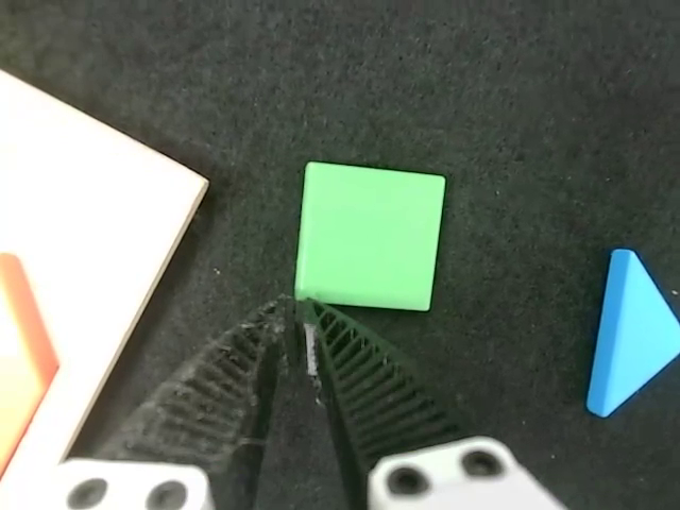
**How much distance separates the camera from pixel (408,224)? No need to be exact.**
13 centimeters.

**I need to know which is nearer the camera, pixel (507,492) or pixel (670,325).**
Pixel (507,492).

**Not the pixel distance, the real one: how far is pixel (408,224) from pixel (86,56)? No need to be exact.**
9 centimeters.

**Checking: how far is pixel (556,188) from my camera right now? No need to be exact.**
14 centimeters.

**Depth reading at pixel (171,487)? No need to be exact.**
7 centimeters.

